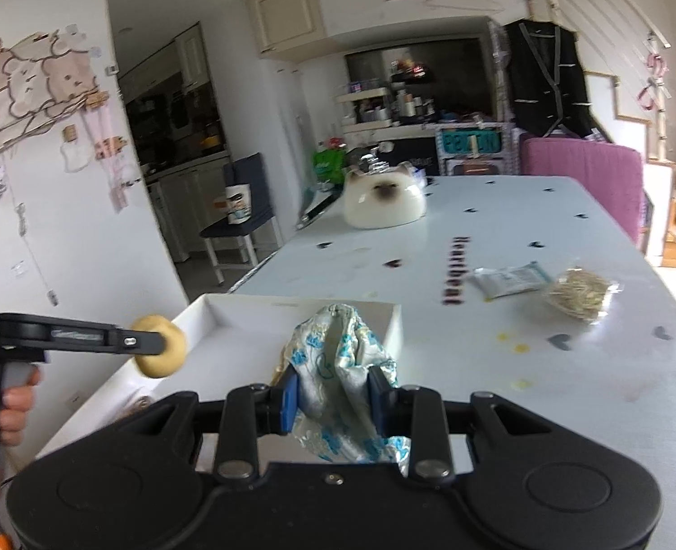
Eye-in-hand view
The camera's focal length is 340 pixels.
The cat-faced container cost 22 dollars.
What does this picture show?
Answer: It shows two hand-held style grippers holding items at a pale, heart-decorated table in a home.
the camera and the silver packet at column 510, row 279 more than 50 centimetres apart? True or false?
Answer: False
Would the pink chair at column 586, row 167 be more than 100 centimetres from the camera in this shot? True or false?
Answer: True
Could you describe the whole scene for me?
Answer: A black gripper holds a crinkly, patterned wrapper over a shallow white box, while another gripper at the left holds a round yellowish item. They are at a long pale table decorated with small hearts, with a couple of packets and a cat-faced container on it. Behind are chairs, cluttered shelves, a staircase and a doorway to what looks like a kitchen.
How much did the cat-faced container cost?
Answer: 22 dollars
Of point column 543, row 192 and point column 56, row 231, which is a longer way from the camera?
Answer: Point column 56, row 231
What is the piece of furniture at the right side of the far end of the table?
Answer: A pink chair
